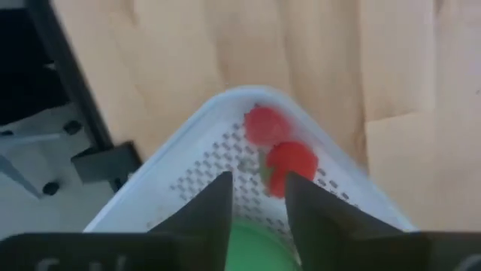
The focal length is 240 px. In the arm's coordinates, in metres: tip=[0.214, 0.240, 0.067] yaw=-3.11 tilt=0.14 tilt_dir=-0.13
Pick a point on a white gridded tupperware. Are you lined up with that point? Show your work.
White gridded tupperware: at (196, 169)
Where the gripper would land: (266, 133)
Offset right in the image ≈ -0.054 m
Offset up in the image ≈ -0.034 m
Image right, in the arm's axes = (cos(yaw), sin(yaw)) = (cos(-3.11), sin(-3.11)) = (-1.000, -0.032)
Image up, in the arm's axes = (-sin(yaw), cos(yaw)) = (0.032, -1.000)
Move = offset right × image right + offset up × image up = -0.054 × (-1.000, -0.032) + (-0.034) × (0.032, -1.000) = (0.053, 0.036) m
Target = tip + move = (0.214, 0.240) + (0.053, 0.036) = (0.267, 0.276) m
Distance to move = √(0.053² + 0.036²) = 0.064 m
Lined up (within 0.02 m)? 0.064 ≥ 0.02, so no
